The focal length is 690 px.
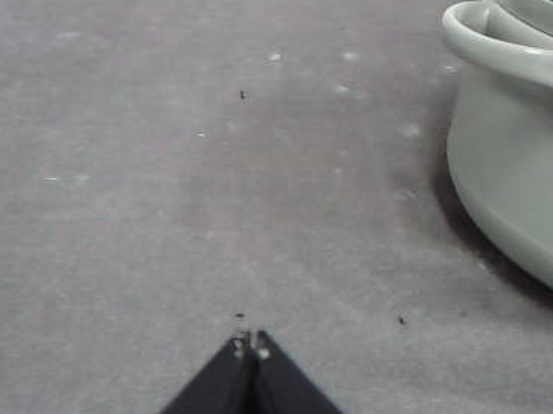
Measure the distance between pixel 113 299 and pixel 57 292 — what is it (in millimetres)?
27

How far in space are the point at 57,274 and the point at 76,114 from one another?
18.5 cm

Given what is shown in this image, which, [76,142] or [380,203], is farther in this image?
[76,142]

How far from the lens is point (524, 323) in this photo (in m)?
0.308

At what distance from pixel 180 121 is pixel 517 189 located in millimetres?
244

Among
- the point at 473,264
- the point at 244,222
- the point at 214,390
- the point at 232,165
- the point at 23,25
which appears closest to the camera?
the point at 214,390

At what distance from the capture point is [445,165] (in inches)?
16.86

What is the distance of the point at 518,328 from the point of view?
0.305m

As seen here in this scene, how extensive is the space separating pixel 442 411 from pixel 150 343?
0.396ft

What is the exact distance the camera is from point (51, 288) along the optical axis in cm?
31.9

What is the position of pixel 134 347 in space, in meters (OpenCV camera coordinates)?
(-0.059, 0.059, 0.288)

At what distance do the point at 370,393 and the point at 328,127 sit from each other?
0.778 feet

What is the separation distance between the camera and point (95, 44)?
601 millimetres

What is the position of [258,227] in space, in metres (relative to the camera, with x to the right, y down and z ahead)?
(-0.010, 0.011, 0.366)

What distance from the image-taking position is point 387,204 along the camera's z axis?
389 mm

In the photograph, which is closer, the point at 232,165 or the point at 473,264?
the point at 473,264

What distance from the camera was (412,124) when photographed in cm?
47.5

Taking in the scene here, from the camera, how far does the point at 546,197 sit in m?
0.296

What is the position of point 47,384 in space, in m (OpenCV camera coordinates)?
(-0.090, 0.070, 0.269)

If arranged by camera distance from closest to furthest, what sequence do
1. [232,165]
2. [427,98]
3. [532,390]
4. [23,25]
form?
1. [532,390]
2. [232,165]
3. [427,98]
4. [23,25]

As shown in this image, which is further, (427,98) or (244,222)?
(427,98)

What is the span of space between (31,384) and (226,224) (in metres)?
0.136

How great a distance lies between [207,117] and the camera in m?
0.479
